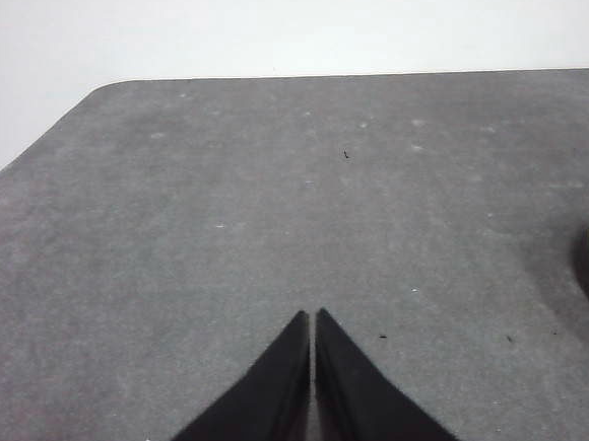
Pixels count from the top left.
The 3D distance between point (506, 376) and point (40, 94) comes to 71.9 cm.
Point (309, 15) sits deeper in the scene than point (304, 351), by 54.2 cm.
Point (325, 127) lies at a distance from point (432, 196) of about 18.2 cm.
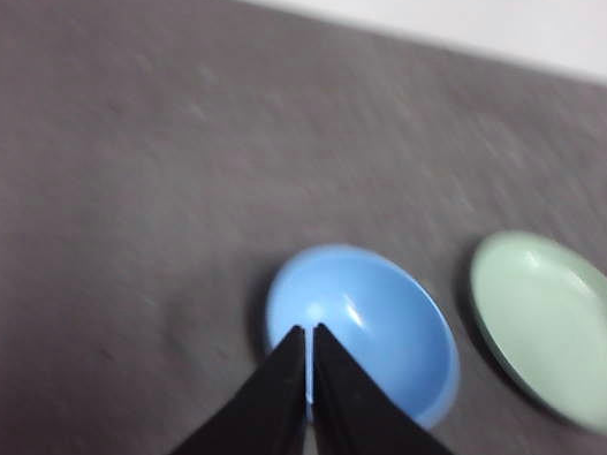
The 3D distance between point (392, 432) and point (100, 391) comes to 28.5 cm.
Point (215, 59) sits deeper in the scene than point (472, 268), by 10.3 cm.
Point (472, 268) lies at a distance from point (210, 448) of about 43.5 cm.
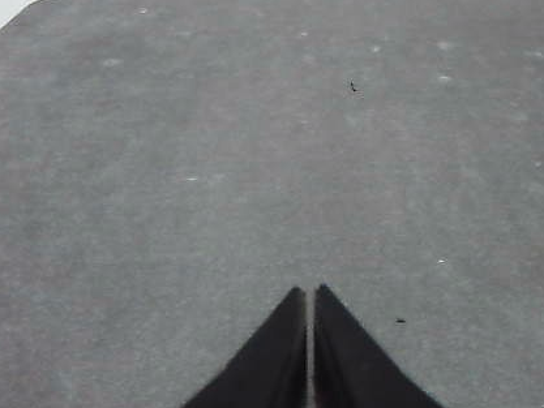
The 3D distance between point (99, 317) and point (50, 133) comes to 18.8 cm.
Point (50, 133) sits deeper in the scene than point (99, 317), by 13.9 cm.
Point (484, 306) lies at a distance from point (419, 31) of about 35.5 cm.
